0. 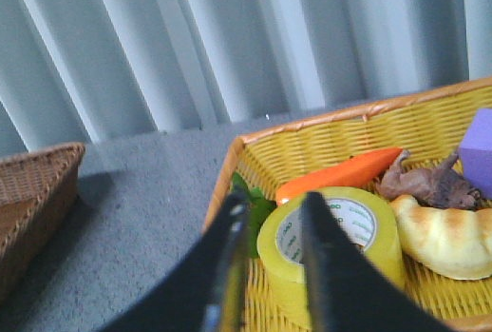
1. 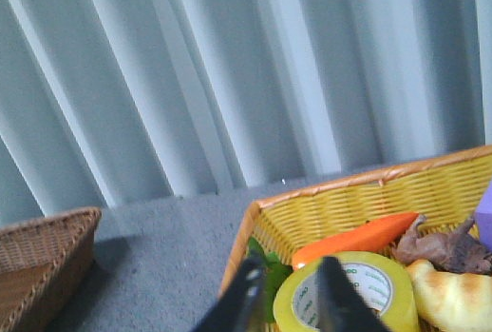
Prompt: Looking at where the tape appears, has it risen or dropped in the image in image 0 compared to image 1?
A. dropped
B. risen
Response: B. risen

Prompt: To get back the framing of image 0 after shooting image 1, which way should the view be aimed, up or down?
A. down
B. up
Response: A. down

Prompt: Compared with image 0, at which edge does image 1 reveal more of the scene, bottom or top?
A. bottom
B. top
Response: B. top

